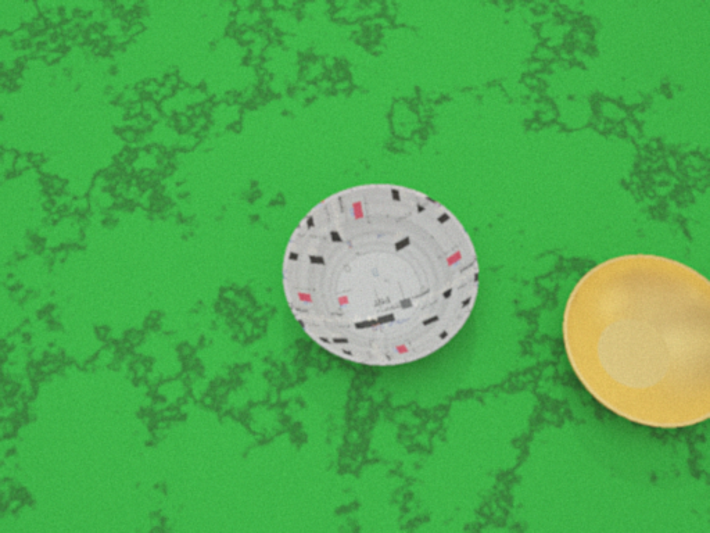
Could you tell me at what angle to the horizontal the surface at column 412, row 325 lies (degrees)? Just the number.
45
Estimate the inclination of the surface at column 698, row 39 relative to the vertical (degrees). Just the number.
90
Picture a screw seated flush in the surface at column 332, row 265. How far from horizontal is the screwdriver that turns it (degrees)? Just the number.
44
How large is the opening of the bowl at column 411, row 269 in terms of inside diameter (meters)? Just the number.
0.100
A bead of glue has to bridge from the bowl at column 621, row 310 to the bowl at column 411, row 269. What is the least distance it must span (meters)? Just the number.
0.047
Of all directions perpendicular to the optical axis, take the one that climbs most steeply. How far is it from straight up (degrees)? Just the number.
67
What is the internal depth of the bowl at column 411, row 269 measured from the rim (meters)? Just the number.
0.030
